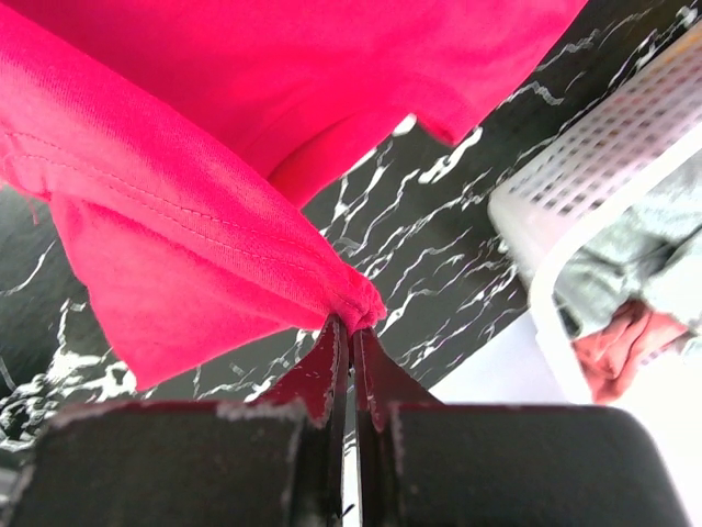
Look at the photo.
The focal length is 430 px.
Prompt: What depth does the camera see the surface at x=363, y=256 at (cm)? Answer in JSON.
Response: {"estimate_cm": 31.4}

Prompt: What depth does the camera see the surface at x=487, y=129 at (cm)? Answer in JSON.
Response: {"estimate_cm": 29.4}

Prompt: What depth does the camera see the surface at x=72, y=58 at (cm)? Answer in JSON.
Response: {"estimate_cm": 13.7}

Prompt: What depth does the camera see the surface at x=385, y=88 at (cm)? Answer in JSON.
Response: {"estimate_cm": 23.2}

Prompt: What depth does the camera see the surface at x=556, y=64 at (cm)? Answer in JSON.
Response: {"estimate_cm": 28.7}

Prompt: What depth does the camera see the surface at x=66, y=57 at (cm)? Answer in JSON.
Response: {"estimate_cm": 13.5}

